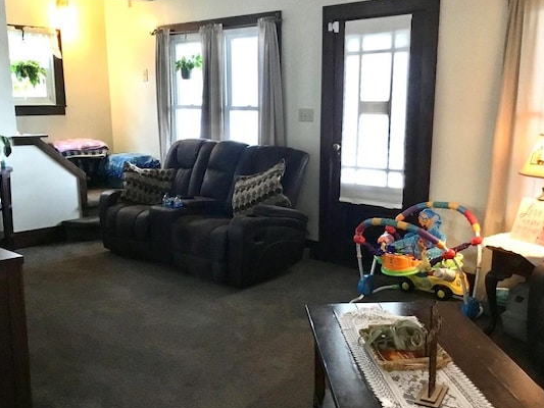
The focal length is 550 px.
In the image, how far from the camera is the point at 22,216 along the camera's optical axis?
526cm

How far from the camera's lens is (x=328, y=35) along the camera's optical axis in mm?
4575

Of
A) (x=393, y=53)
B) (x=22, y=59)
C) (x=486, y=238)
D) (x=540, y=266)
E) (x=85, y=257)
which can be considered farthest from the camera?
(x=22, y=59)

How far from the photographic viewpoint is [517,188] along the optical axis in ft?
11.8

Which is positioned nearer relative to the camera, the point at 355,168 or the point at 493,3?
the point at 493,3

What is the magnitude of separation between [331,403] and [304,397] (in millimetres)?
379

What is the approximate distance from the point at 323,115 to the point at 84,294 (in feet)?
7.82

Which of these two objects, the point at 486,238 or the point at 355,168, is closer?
the point at 486,238

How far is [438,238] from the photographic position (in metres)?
3.83

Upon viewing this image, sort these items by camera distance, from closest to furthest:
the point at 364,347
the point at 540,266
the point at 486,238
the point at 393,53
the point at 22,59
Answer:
the point at 364,347 < the point at 540,266 < the point at 486,238 < the point at 393,53 < the point at 22,59

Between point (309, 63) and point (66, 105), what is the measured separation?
3.37 meters

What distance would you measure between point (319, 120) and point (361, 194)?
2.45 ft

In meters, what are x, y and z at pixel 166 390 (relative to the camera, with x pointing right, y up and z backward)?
(-0.51, -0.91, -2.69)

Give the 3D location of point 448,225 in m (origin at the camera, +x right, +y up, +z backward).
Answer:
(1.30, -0.16, -4.07)

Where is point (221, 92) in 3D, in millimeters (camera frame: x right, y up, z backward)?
(-499, 1115, -5544)

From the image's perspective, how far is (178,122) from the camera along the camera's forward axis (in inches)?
244

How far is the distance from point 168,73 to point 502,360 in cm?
497

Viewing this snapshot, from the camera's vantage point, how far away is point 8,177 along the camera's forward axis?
4.87m

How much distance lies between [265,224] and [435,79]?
5.34ft

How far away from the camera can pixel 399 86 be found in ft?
13.8

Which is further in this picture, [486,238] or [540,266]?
[486,238]

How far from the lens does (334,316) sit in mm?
2325

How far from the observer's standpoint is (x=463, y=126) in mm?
3917
